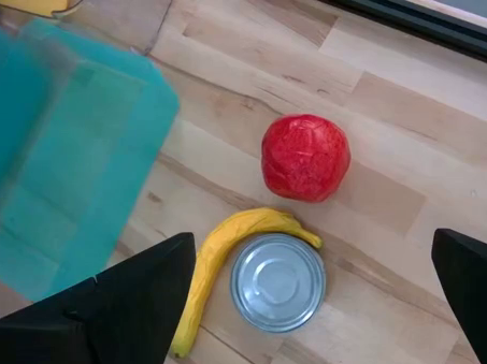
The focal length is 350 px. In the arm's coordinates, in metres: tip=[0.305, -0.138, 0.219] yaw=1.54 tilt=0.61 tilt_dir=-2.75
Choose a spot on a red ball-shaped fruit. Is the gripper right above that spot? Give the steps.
Red ball-shaped fruit: pixel (306, 155)
Spot straight below the gripper: (368, 258)
Error right in the picture ≈ -0.038 m
Error up in the picture ≈ 0.080 m
Picture right, in the arm's axes = (cos(yaw), sin(yaw)) = (cos(1.54), sin(1.54)) = (0.031, 1.000)
Picture up, in the arm's axes = (-sin(yaw), cos(yaw)) = (-1.000, 0.031)
Move = error right · picture right + error up · picture up = -0.038 · (0.031, 1.000) + 0.080 · (-1.000, 0.031) = (-0.081, -0.036) m
Target = tip + move = (0.305, -0.138) + (-0.081, -0.036) = (0.224, -0.174) m
Distance to move = √((-0.081)² + (-0.036)²) = 0.089 m
Lined up (within 0.02 m)? 0.089 ≥ 0.02, so no
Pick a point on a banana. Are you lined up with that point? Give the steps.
Banana: pixel (256, 220)
Spot straight below the gripper: (368, 258)
Error right in the picture ≈ -0.097 m
Error up in the picture ≈ 0.035 m
Picture right, in the arm's axes = (cos(yaw), sin(yaw)) = (cos(1.54), sin(1.54)) = (0.031, 1.000)
Picture up, in the arm's axes = (-sin(yaw), cos(yaw)) = (-1.000, 0.031)
Move = error right · picture right + error up · picture up = -0.097 · (0.031, 1.000) + 0.035 · (-1.000, 0.031) = (-0.038, -0.096) m
Target = tip + move = (0.305, -0.138) + (-0.038, -0.096) = (0.267, -0.234) m
Distance to move = √((-0.038)² + (-0.096)²) = 0.103 m
Lined up (within 0.02 m)? 0.103 ≥ 0.02, so no
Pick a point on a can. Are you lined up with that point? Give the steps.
Can: pixel (277, 270)
Spot straight below the gripper: (368, 258)
Error right in the picture ≈ -0.077 m
Error up in the picture ≈ -0.009 m
Picture right, in the arm's axes = (cos(yaw), sin(yaw)) = (cos(1.54), sin(1.54)) = (0.031, 1.000)
Picture up, in the arm's axes = (-sin(yaw), cos(yaw)) = (-1.000, 0.031)
Move = error right · picture right + error up · picture up = -0.077 · (0.031, 1.000) + (-0.009) · (-1.000, 0.031) = (0.007, -0.077) m
Target = tip + move = (0.305, -0.138) + (0.007, -0.077) = (0.312, -0.215) m
Distance to move = √(0.007² + (-0.077)²) = 0.077 m
Lined up (within 0.02 m)? 0.077 ≥ 0.02, so no
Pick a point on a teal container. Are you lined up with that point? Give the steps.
Teal container: pixel (41, 242)
Spot straight below the gripper: (368, 258)
Error right in the picture ≈ -0.376 m
Error up in the picture ≈ 0.020 m
Picture right, in the arm's axes = (cos(yaw), sin(yaw)) = (cos(1.54), sin(1.54)) = (0.031, 1.000)
Picture up, in the arm's axes = (-sin(yaw), cos(yaw)) = (-1.000, 0.031)
Move = error right · picture right + error up · picture up = -0.376 · (0.031, 1.000) + 0.020 · (-1.000, 0.031) = (-0.032, -0.375) m
Target = tip + move = (0.305, -0.138) + (-0.032, -0.375) = (0.273, -0.513) m
Distance to move = √((-0.032)² + (-0.375)²) = 0.376 m
Lined up (within 0.02 m)? 0.376 ≥ 0.02, so no
